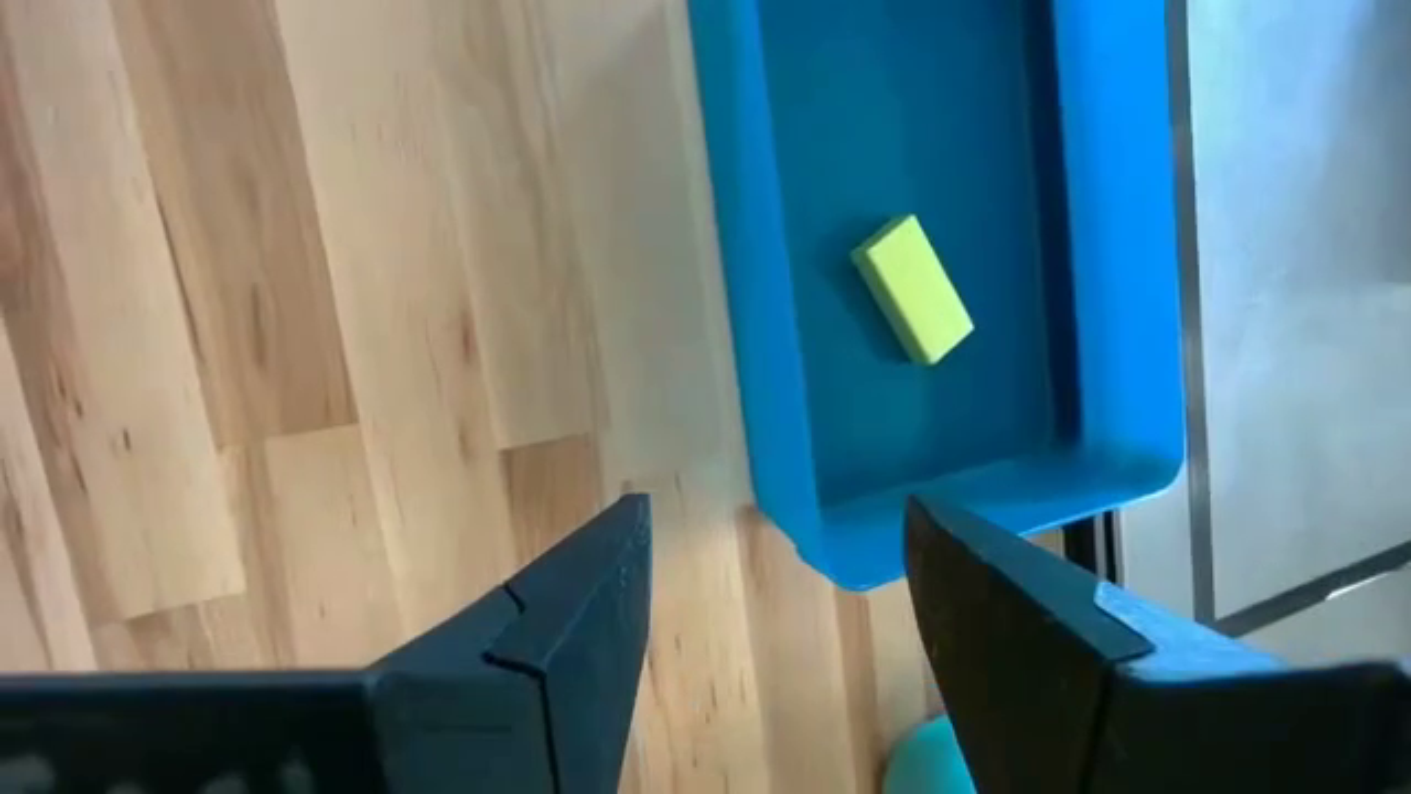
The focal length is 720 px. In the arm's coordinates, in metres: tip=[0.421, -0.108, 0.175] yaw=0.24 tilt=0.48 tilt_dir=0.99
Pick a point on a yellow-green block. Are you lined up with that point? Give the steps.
Yellow-green block: pixel (913, 287)
Where the gripper would land: (578, 430)
Gap right in the image ≈ 0.142 m
Gap up in the image ≈ 0.059 m
Image right, in the arm's axes = (cos(yaw), sin(yaw)) = (cos(0.24), sin(0.24)) = (0.971, 0.238)
Image up, in the arm's axes = (-sin(yaw), cos(yaw)) = (-0.238, 0.971)
Move = gap right × image right + gap up × image up = 0.142 × (0.971, 0.238) + 0.059 × (-0.238, 0.971) = (0.124, 0.091) m
Target = tip + move = (0.421, -0.108) + (0.124, 0.091) = (0.545, -0.017) m
Distance to move = √(0.124² + 0.091²) = 0.154 m
Lined up (within 0.02 m)? 0.154 ≥ 0.02, so no
